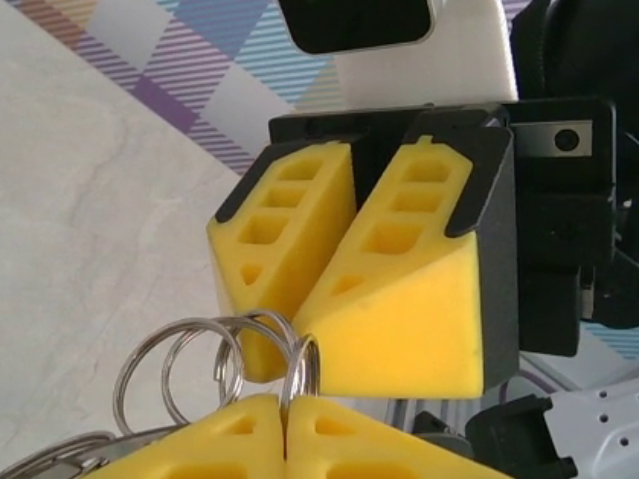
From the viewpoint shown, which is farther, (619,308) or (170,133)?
(170,133)

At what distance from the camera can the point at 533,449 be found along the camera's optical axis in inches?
17.17

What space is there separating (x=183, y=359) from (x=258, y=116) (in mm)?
340

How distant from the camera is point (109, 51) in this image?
0.713 meters

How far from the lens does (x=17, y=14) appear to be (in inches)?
24.63

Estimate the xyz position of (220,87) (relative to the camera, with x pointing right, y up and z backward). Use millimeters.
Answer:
(-119, 183, -706)

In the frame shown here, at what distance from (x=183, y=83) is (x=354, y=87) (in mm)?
584

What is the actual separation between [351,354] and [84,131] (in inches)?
21.18

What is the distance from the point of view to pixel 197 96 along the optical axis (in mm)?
719

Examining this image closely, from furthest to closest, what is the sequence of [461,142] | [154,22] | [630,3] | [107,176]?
[154,22] → [107,176] → [630,3] → [461,142]

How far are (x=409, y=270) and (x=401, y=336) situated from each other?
12 mm

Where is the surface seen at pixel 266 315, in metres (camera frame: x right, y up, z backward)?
(-0.010, -0.014, -0.111)

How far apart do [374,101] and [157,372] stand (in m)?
0.345

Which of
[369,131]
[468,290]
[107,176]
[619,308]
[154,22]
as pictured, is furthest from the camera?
[154,22]

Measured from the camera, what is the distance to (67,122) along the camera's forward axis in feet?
1.866

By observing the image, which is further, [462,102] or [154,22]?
[154,22]

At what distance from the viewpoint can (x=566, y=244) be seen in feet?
0.521

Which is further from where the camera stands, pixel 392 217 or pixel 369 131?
pixel 369 131

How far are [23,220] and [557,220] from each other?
43.3cm

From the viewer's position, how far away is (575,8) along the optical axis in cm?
20.7

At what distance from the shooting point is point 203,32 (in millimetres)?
674

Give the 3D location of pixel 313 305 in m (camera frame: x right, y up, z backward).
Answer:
(-0.001, -0.012, -0.108)

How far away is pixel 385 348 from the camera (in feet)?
0.362
